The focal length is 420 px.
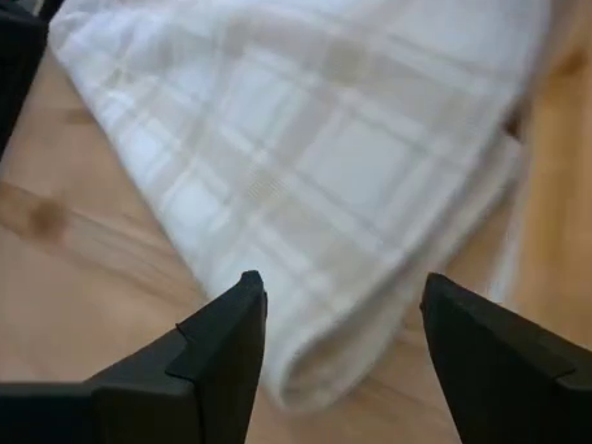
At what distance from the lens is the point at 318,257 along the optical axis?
0.203 metres

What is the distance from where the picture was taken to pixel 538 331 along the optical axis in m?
0.072

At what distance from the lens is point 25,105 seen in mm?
541

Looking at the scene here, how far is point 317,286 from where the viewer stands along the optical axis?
0.198 meters

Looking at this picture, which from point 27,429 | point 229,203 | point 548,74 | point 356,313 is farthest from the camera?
point 229,203

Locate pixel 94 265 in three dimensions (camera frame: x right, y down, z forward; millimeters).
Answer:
(-158, 34, 337)

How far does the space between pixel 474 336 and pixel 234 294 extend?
0.050 meters

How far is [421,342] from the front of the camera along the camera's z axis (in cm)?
16.5

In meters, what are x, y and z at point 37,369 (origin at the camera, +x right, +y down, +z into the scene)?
(-0.209, 0.119, 0.348)

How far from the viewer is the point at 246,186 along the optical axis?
24.7cm

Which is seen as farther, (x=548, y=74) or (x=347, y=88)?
(x=347, y=88)

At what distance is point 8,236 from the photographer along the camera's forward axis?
0.462 m

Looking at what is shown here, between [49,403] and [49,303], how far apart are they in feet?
1.255

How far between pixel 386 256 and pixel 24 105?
0.548 m

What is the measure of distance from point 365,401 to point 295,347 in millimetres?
40

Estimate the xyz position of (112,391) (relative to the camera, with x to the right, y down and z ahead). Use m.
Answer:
(-0.017, 0.015, 0.039)

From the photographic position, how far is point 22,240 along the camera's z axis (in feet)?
1.433

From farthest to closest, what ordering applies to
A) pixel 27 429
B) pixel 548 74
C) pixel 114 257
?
1. pixel 114 257
2. pixel 548 74
3. pixel 27 429

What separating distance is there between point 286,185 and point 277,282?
0.176 feet

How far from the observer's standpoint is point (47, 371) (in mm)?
336

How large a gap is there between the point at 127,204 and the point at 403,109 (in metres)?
0.227

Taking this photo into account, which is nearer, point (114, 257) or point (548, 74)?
point (548, 74)

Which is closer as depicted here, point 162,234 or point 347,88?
point 347,88
